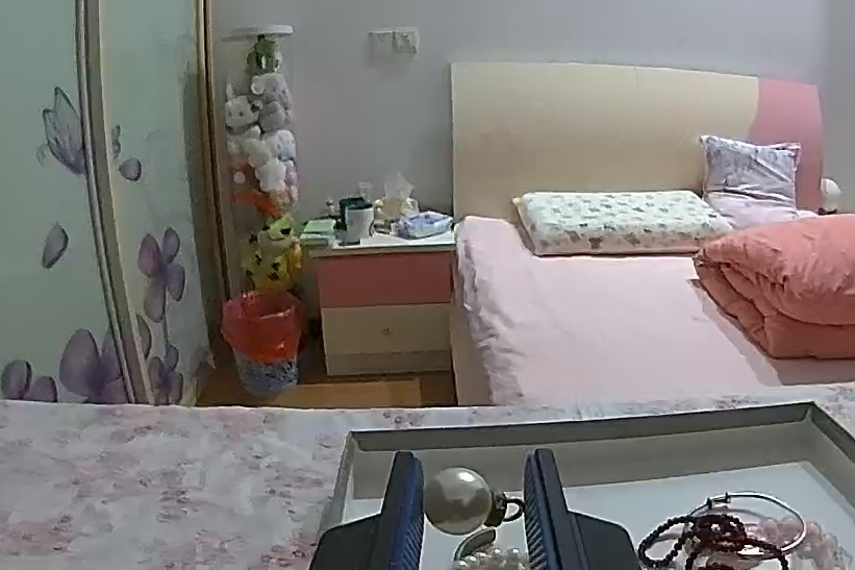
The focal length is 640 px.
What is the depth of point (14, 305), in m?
1.009
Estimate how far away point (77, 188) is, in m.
1.264
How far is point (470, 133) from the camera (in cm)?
217.1
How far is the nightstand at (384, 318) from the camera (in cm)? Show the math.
Real size ≈ 46.7 cm
Opposite edges: (380, 234), (387, 374)
Apparent size = sqrt((387 - 380)^2 + (374 - 234)^2) = 140 px
Distance = focal length * real size / apparent size = 640 * 46.7 / 140 = 213.5 cm
